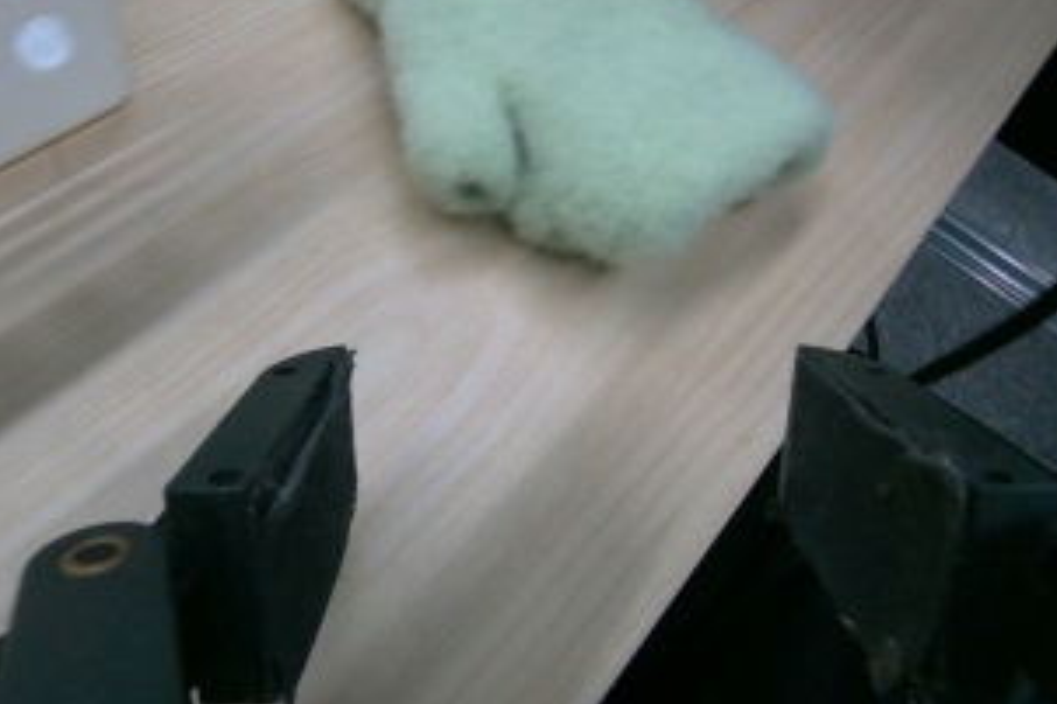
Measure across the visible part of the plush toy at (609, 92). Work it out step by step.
Physical size ≈ 8.2 cm
Edge pixels: (393, 92), (813, 92)
Size in the image = 813 - 393 = 420 px
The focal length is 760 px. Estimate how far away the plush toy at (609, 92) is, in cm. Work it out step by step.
Depth = focal length · physical size / size in the image = 760 · 8.2 / 420 = 14.8 cm
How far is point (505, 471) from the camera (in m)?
0.125
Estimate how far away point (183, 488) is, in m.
0.066
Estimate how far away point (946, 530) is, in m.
0.067
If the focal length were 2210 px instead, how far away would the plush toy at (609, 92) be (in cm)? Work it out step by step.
Depth = focal length · physical size / size in the image = 2210 · 8.2 / 420 = 43.1 cm
